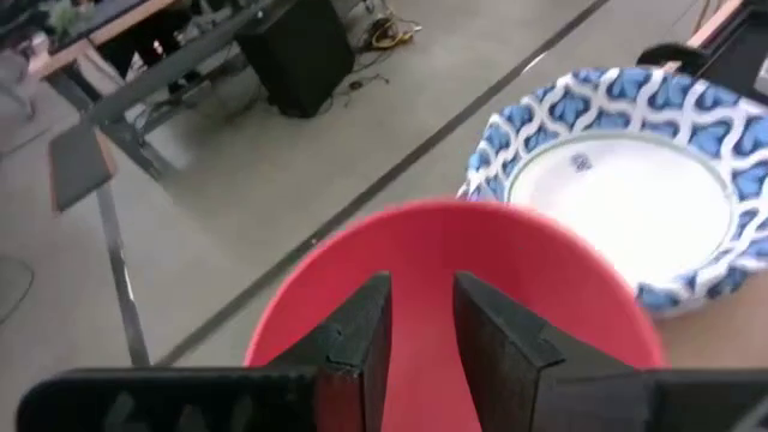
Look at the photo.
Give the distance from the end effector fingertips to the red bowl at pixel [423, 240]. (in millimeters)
About 81 millimeters from the red bowl at pixel [423, 240].
